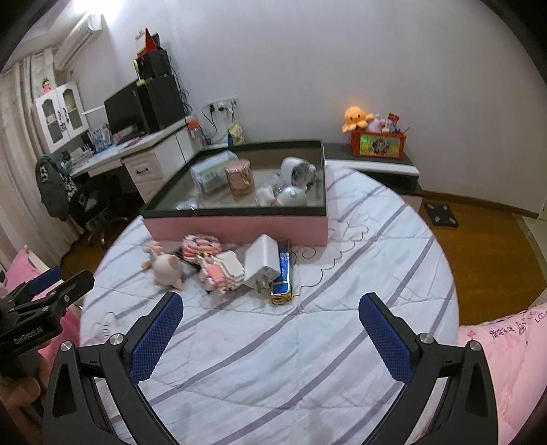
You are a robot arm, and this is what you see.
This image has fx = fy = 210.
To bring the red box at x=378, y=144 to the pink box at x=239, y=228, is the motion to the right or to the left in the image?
Left.
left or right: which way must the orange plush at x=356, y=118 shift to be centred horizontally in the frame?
Left.
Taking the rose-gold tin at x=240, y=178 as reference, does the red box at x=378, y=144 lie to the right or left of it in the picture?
Right.
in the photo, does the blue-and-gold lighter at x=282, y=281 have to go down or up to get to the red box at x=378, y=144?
Up.
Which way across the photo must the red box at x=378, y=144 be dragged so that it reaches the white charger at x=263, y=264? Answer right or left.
Left.
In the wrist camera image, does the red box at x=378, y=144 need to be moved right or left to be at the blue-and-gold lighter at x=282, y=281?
Left.
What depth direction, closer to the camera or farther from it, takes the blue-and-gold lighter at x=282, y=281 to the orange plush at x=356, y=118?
Farther.
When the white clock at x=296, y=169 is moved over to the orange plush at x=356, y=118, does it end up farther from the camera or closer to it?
Farther.
